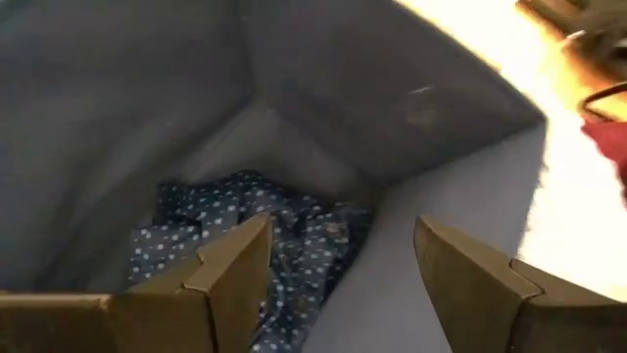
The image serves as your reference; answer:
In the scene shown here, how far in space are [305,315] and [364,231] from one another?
4.13 inches

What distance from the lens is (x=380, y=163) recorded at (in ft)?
1.115

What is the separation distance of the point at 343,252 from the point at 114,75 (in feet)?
0.838

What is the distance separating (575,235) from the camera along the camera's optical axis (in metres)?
0.434

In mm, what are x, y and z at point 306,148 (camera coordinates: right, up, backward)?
(-12, 39, -407)

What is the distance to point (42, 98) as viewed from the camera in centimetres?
21.1

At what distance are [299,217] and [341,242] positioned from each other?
52 millimetres

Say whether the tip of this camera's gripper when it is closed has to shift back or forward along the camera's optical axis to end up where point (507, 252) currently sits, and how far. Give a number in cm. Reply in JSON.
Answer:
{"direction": "forward", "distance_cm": 5.6}

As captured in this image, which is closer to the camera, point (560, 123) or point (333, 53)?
point (333, 53)

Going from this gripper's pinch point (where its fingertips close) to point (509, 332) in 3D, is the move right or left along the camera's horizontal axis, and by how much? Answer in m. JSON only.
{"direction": "right", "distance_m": 0.028}

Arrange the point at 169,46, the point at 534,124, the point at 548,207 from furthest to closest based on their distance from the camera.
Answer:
the point at 548,207 → the point at 169,46 → the point at 534,124

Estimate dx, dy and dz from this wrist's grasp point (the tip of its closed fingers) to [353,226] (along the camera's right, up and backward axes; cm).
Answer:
(3.0, -3.2, -22.8)

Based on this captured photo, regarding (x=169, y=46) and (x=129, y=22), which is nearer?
(x=129, y=22)

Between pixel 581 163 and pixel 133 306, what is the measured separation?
23.00 inches

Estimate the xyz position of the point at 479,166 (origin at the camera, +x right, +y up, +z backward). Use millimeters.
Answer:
(115, 9, -222)

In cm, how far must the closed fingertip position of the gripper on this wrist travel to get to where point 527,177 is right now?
12.8

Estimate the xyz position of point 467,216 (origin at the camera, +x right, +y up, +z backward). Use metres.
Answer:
(0.100, -0.024, -0.208)

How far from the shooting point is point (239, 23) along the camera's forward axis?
0.292 metres

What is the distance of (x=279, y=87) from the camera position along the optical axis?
34.8 cm

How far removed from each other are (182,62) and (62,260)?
230 mm

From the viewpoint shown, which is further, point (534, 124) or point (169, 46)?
point (169, 46)

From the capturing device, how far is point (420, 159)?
28.6cm

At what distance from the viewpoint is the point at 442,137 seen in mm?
246

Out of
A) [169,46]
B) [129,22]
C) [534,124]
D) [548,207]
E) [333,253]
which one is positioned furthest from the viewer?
[548,207]

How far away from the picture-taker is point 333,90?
29.1 cm

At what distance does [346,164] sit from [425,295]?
217 mm

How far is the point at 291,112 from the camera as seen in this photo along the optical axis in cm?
38.0
